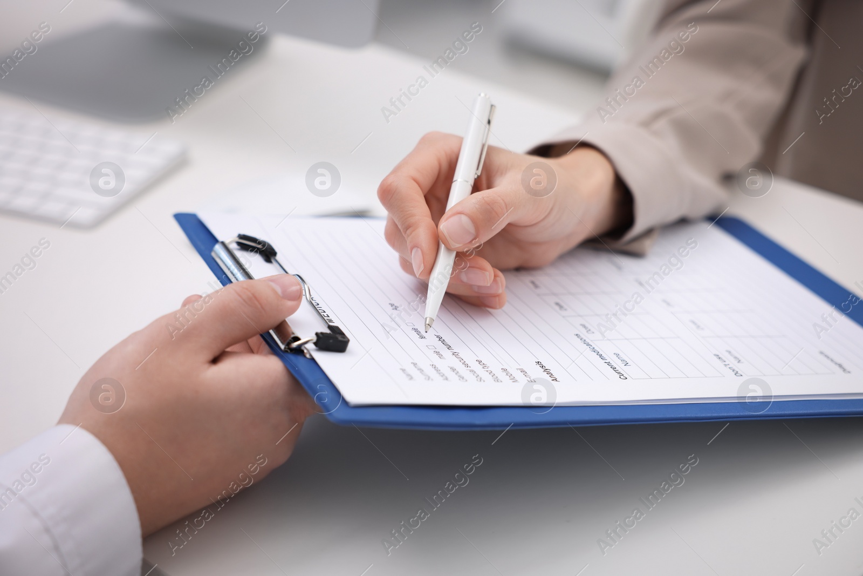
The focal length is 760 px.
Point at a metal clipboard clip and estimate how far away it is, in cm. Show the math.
Location: (283, 327)
Edges: (226, 241), (331, 351)
Span in the image = √((331 - 226)² + (351 - 241)²) = 152 px
Physical span ≈ 7.1 cm
Distance = focal length · physical span / span in the image = 760 · 7.1 / 152 = 35.5 cm
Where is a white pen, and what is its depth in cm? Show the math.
Location: (458, 195)
Edges: (425, 330), (486, 95)
Span in the image = √((486 - 425)² + (330 - 95)²) = 243 px
Physical span ≈ 12.9 cm
Distance = focal length · physical span / span in the image = 760 · 12.9 / 243 = 40.3 cm
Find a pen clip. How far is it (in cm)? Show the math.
Location: (485, 142)
Edges: (477, 177), (494, 104)
Span in the image = √((494 - 477)² + (177 - 104)²) = 75 px
Physical span ≈ 4.1 cm
Distance = focal length · physical span / span in the image = 760 · 4.1 / 75 = 41.5 cm
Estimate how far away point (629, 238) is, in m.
0.497
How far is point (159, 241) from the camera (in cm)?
47.9
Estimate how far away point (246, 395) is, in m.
0.335
